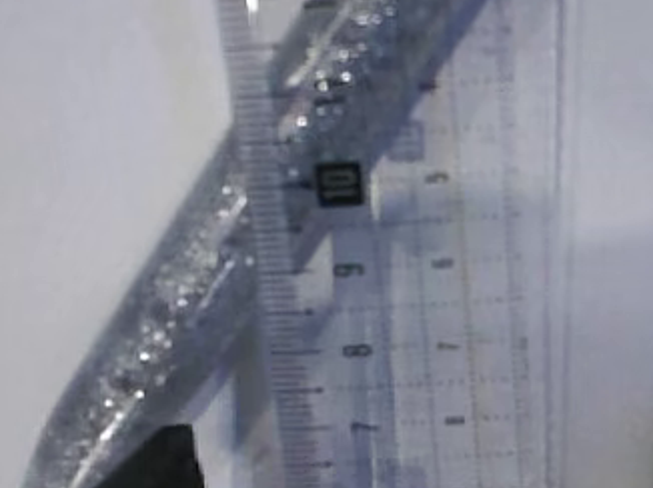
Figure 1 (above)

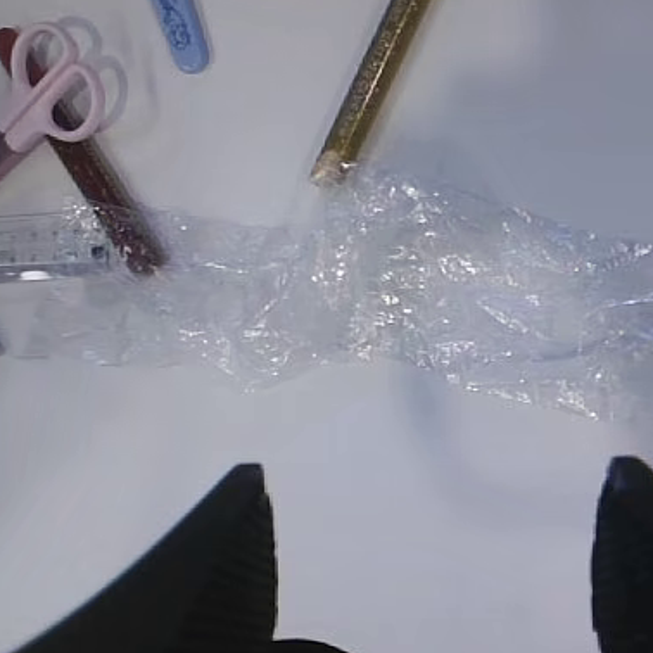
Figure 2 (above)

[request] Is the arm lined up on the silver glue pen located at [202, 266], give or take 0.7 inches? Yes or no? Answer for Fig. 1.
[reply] No.
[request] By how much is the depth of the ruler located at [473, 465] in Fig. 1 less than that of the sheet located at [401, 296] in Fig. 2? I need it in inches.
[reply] 9.2 inches.
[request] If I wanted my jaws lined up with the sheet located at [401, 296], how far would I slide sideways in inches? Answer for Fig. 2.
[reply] Left by 0.3 inches.
